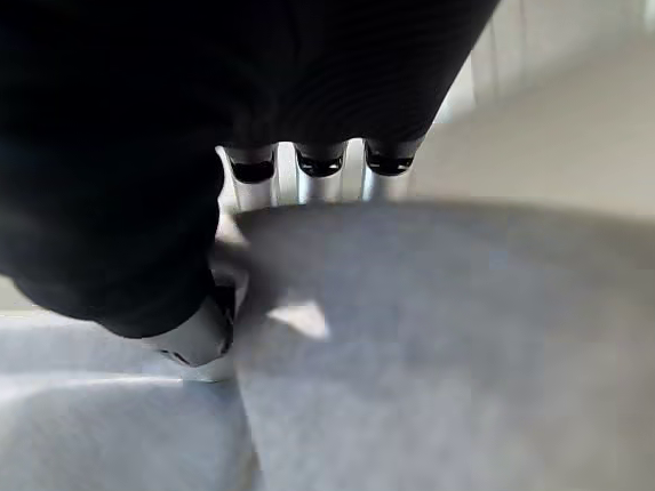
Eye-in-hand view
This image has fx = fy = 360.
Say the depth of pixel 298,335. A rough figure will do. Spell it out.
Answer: eleven centimetres
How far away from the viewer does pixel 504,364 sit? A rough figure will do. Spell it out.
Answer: eleven centimetres
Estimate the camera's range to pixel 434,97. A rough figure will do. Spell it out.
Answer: eight centimetres
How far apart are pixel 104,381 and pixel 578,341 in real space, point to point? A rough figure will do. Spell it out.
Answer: fifteen centimetres
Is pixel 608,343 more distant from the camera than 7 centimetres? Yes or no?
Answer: yes
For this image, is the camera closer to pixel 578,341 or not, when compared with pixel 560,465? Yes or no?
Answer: no
